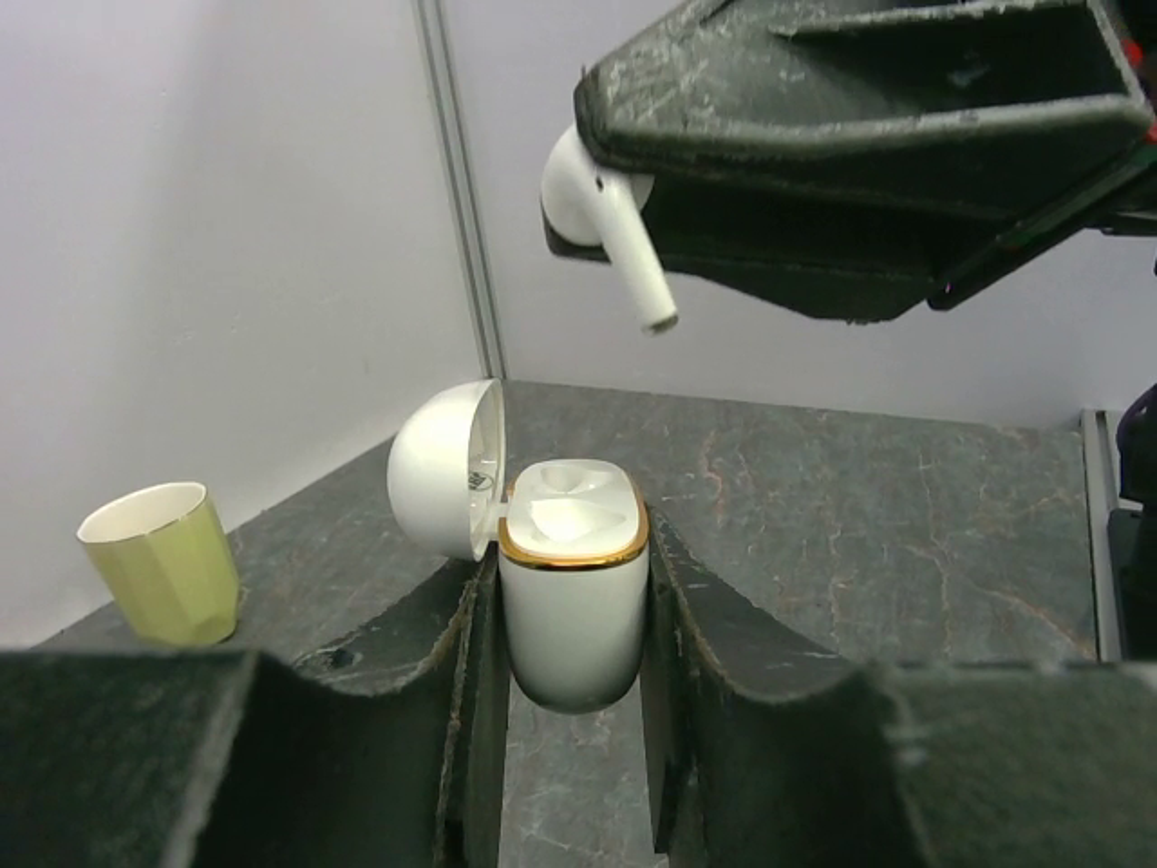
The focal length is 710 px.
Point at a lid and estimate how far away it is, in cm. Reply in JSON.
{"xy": [447, 456], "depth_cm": 10.5}
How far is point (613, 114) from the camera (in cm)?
8.7
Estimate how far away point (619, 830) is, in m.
0.35
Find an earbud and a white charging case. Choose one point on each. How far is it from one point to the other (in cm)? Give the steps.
Earbud: at (592, 203), depth ≈ 9.4 cm
White charging case: at (572, 532), depth ≈ 10.7 cm
Gap in the image plane ≈ 4.5 cm
Depth gap = 10.7 − 9.4 = 1.3 cm
Total distance = √(gap in the image plane² + depth gap²) = √(4.5² + 1.3²) = 4.7 cm
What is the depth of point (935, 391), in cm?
74.9
